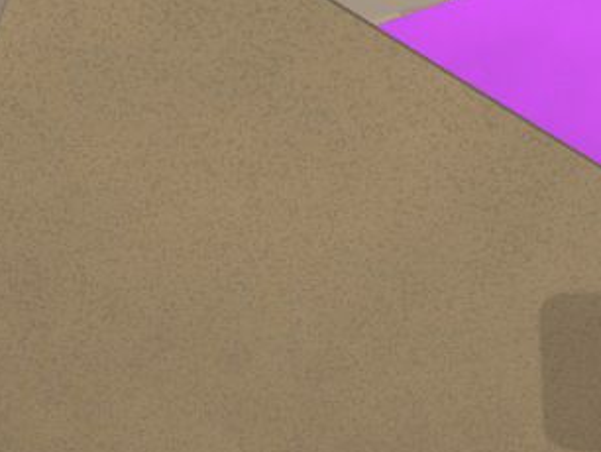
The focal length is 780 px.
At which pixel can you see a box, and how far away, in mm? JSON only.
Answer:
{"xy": [254, 368], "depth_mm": 203}

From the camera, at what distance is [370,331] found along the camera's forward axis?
20.1 centimetres

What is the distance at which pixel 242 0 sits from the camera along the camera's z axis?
173 millimetres

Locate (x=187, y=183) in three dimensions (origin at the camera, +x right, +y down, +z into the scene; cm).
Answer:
(-2.7, -1.0, 18.5)

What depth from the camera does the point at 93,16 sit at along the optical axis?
17.2 centimetres

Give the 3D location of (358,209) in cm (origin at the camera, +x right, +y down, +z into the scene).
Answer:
(1.4, -0.3, 19.0)

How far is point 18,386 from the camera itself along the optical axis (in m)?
0.200

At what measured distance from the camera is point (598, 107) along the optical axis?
0.264 m

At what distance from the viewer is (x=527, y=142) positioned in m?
0.187

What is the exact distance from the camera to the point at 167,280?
19.3 cm

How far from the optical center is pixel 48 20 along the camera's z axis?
0.172 meters
